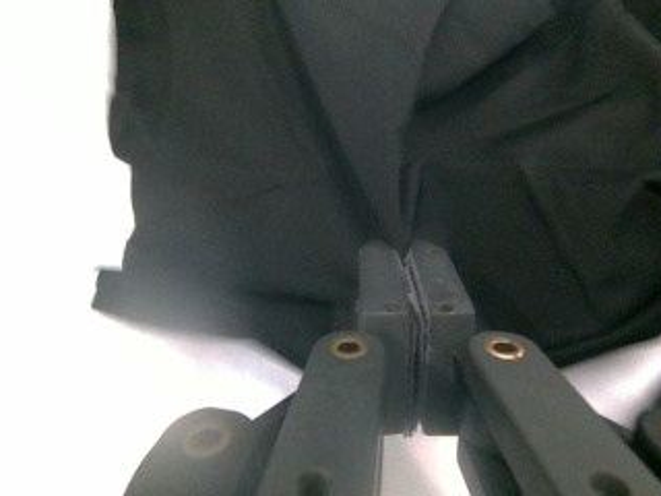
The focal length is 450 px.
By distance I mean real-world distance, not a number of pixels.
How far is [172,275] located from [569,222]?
115 mm

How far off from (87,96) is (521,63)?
6.78 inches

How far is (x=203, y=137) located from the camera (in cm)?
14.6

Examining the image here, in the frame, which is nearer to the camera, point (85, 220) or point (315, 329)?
point (315, 329)

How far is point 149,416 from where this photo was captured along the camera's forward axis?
0.124m

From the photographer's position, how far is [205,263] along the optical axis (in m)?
0.122

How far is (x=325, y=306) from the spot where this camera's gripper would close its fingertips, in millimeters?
18

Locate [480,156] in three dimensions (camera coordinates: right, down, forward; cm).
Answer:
(4.9, -3.0, 14.4)

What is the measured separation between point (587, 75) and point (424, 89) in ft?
0.205

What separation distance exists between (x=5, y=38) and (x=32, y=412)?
0.176 metres

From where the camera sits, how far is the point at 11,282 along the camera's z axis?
0.489 ft

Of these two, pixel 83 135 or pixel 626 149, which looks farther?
pixel 83 135

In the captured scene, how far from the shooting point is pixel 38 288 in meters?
0.147

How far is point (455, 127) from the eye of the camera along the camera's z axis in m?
0.151

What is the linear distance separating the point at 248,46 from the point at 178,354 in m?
0.110

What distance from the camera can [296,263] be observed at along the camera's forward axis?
118 millimetres

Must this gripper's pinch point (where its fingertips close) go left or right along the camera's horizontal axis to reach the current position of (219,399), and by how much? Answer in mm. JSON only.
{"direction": "left", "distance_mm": 42}

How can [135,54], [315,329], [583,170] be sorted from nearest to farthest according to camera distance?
[315,329]
[583,170]
[135,54]

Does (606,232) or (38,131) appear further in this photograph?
(38,131)

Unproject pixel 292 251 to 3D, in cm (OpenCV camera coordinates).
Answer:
(-1.0, 0.1, 12.1)

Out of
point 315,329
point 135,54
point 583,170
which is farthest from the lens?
point 135,54

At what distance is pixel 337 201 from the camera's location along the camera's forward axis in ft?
0.432

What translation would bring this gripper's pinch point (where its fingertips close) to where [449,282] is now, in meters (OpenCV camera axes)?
(0.007, -0.002, -0.028)

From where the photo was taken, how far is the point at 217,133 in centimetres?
14.6

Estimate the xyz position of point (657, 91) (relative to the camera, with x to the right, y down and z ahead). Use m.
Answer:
(0.119, -0.056, 0.154)

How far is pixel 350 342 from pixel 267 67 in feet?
0.395

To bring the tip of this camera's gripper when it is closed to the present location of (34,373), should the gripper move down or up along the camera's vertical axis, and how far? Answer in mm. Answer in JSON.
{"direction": "down", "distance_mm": 27}
